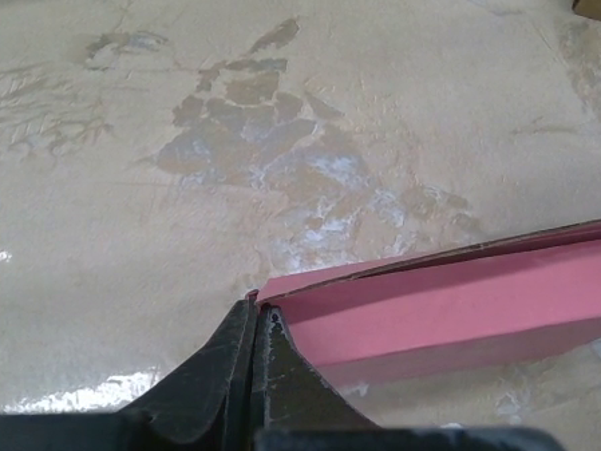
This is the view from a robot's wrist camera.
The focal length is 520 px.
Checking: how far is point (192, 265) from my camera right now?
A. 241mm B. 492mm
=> A.
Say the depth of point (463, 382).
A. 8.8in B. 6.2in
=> A.
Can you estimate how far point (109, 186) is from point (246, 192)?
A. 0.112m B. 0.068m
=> B.
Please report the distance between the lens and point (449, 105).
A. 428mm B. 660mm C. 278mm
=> C.
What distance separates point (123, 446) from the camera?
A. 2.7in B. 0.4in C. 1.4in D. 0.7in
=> C.
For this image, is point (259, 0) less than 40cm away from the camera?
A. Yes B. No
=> A.
